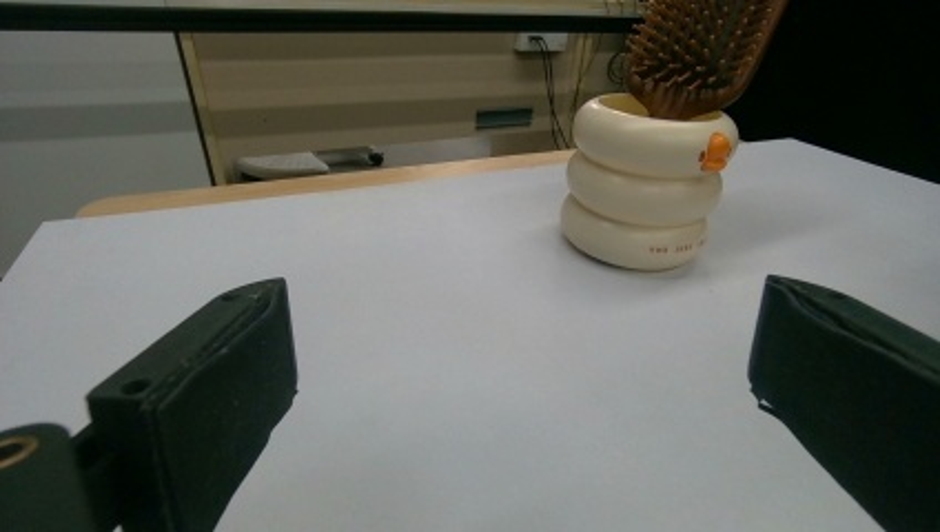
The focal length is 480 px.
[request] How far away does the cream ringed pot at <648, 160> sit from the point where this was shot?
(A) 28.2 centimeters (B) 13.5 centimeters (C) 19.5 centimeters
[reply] A
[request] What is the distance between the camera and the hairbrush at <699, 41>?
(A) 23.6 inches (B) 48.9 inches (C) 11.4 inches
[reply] C
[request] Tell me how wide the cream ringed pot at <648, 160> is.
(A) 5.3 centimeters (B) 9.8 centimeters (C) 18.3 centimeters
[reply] B
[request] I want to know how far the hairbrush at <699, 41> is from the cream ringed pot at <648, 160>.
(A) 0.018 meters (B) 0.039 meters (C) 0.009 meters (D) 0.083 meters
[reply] D
